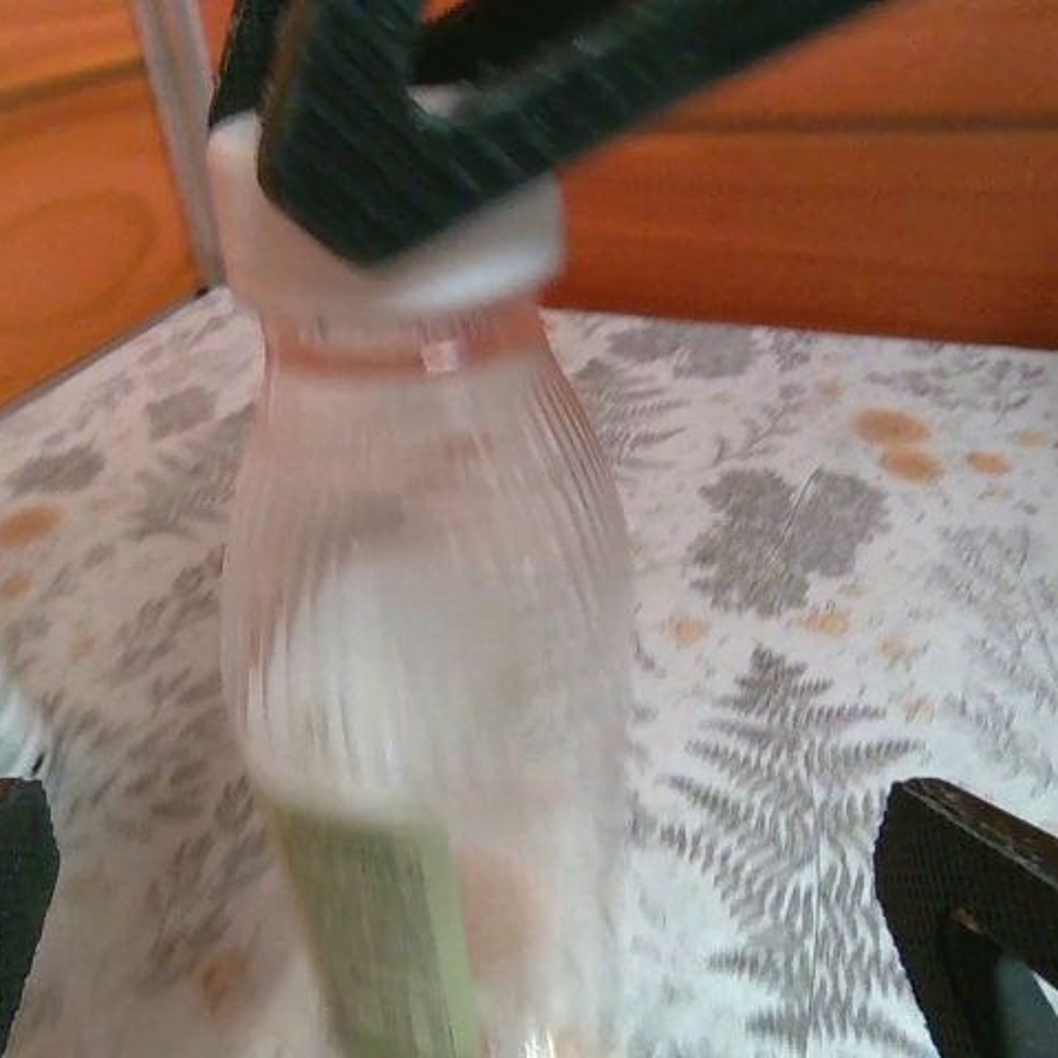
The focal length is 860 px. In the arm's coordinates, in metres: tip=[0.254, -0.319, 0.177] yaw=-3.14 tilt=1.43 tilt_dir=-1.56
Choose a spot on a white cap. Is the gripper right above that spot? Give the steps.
White cap: at (492, 261)
Going straight down, the gripper lands: below the image
Offset right in the image ≈ 0.008 m
Offset up in the image ≈ 0.026 m
Image right, in the arm's axes = (cos(yaw), sin(yaw)) = (cos(-3.14), sin(-3.14)) = (-1.000, -0.002)
Image up, in the arm's axes = (-sin(yaw), cos(yaw)) = (0.002, -1.000)
Move = offset right × image right + offset up × image up = 0.008 × (-1.000, -0.002) + 0.026 × (0.002, -1.000) = (-0.008, -0.026) m
New position = tip + move = (0.254, -0.319) + (-0.008, -0.026) = (0.246, -0.345) m
Length of the move = √((-0.008)² + (-0.026)²) = 0.027 m
Lined up (within 0.02 m)? 0.027 ≥ 0.02, so no
